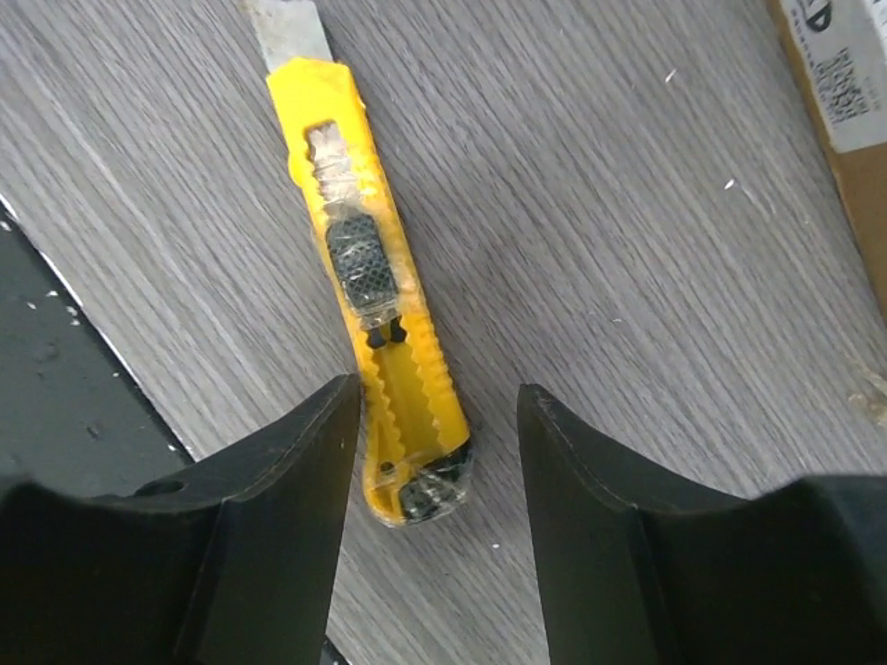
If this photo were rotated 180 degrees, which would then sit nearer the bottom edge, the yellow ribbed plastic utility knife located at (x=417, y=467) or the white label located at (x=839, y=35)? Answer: the white label
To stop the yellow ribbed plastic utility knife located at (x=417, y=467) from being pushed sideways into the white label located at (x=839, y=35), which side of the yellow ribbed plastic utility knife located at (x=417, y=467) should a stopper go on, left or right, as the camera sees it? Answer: right
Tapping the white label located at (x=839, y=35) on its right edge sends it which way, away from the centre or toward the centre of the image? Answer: toward the centre
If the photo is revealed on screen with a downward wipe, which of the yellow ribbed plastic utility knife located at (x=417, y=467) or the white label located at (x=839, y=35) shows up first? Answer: the white label
